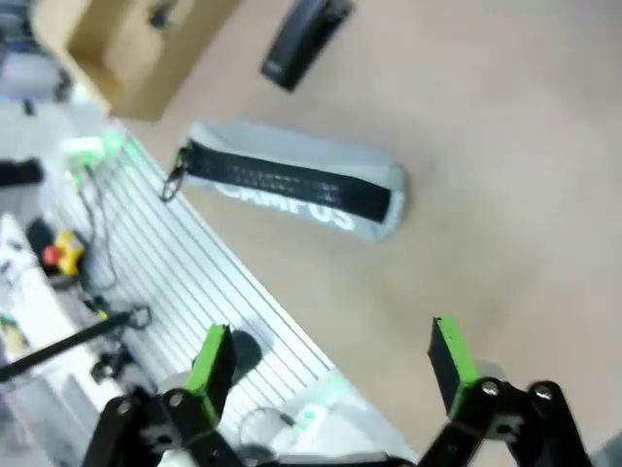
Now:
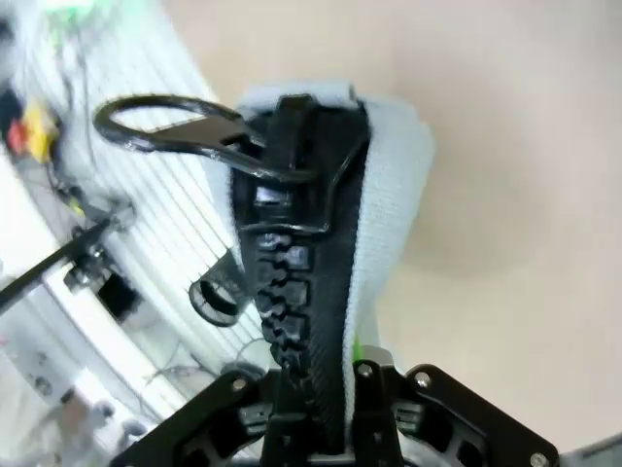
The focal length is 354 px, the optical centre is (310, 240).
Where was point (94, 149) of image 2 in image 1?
[115, 263]
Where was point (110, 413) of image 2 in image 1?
out of view
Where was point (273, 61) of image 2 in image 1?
hidden
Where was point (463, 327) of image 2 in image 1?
[396, 348]
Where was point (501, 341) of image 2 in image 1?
hidden
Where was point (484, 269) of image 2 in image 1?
[393, 292]
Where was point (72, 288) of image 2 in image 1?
[98, 380]
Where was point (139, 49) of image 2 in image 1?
[144, 181]
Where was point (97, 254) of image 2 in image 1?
[121, 353]
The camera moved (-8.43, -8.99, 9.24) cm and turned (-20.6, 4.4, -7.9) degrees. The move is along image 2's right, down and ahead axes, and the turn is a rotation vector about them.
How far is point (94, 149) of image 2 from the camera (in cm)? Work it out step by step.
Same point in image 1: (115, 263)
Lens distortion: too large to triangulate
Depth by eye ≈ 54.0 cm
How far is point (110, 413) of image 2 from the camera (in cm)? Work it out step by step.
Same point in image 1: out of view, so can't triangulate
Depth by eye ≈ 80.7 cm
